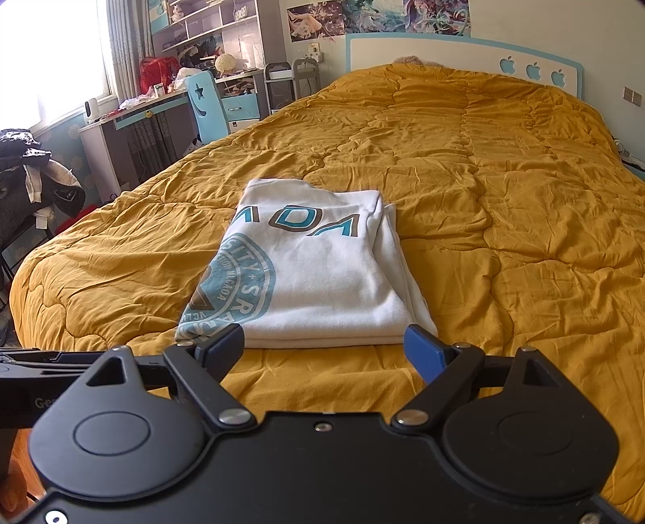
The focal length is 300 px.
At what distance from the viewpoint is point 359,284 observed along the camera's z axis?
11.80 inches

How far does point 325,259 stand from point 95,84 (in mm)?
2668

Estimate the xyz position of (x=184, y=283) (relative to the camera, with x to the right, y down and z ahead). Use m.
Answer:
(-0.178, 0.031, 0.351)

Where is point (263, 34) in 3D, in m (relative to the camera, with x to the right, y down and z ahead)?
(-0.402, -1.498, 1.555)

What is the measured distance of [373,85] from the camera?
4.290ft

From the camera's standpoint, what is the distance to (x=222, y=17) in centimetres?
157.4

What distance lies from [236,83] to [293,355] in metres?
2.072

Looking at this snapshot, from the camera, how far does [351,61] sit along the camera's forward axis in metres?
1.638

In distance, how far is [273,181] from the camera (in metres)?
0.510

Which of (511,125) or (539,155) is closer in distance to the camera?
(539,155)

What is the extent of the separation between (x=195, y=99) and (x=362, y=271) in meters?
1.299

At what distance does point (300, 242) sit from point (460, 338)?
0.218m

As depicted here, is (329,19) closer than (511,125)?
No

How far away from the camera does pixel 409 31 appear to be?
1399 millimetres

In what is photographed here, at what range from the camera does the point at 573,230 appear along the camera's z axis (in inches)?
14.76

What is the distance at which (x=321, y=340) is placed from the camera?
0.262 m

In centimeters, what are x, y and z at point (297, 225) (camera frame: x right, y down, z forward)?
(-3.6, -4.6, 40.9)

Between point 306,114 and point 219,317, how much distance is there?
1.047 metres

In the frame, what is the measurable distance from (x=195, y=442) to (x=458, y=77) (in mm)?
1659

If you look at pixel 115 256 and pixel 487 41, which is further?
pixel 487 41

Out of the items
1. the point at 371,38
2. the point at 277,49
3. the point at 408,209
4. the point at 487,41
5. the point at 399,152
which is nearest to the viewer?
the point at 408,209

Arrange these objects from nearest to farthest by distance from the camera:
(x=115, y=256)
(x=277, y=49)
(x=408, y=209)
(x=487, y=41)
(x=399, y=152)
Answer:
1. (x=115, y=256)
2. (x=408, y=209)
3. (x=399, y=152)
4. (x=487, y=41)
5. (x=277, y=49)

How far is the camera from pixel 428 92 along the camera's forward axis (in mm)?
1231
